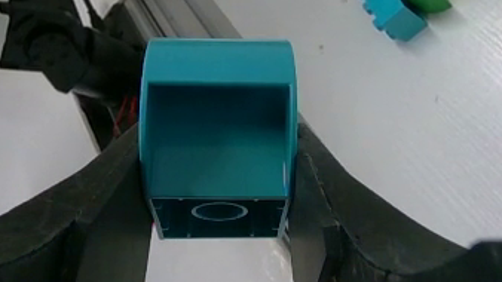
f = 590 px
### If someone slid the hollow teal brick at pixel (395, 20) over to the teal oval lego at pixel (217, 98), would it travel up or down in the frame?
down

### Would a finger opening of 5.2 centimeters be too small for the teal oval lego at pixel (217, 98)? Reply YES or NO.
NO.

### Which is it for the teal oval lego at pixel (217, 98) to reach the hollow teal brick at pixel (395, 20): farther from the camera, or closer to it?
farther

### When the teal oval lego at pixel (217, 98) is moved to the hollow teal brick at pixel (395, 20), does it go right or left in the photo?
right

